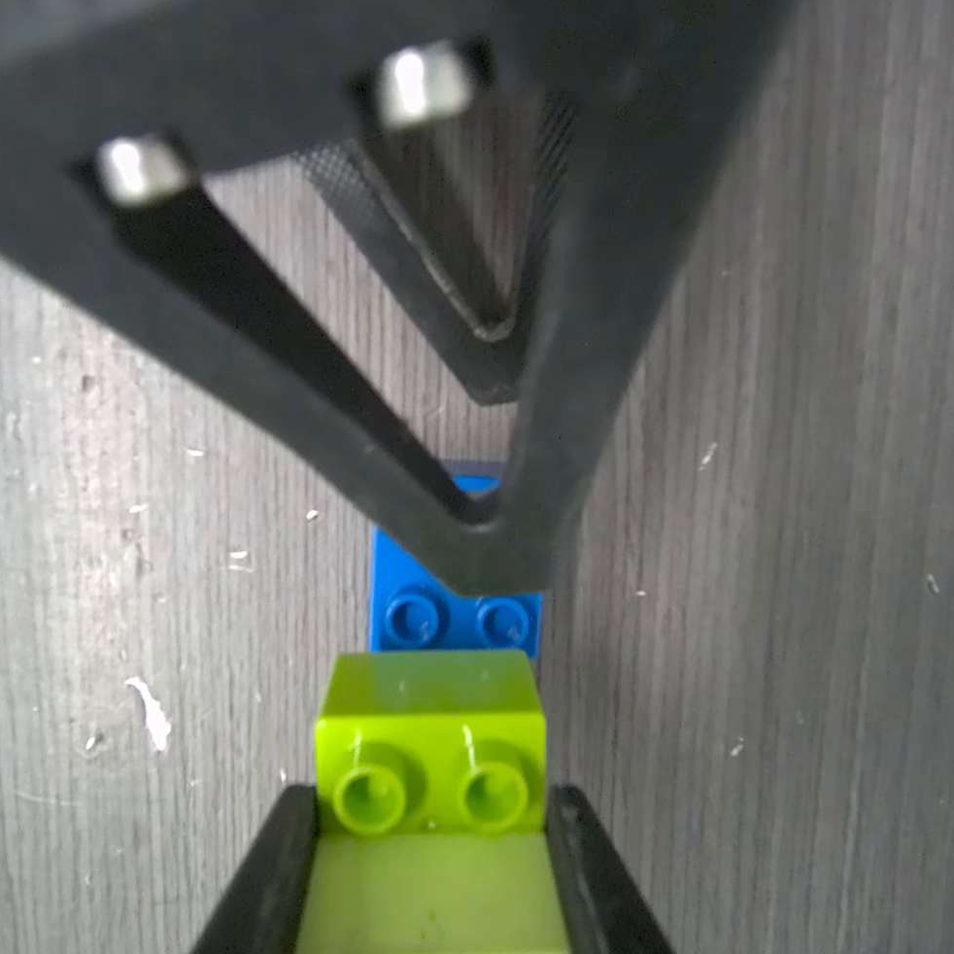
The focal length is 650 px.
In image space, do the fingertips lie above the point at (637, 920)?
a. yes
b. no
a
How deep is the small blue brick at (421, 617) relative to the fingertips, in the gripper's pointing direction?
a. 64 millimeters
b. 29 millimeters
b
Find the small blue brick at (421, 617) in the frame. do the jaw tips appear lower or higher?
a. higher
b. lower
b
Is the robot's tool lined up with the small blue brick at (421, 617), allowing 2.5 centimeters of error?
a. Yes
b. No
a
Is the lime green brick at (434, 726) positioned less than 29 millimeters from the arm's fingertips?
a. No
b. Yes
b
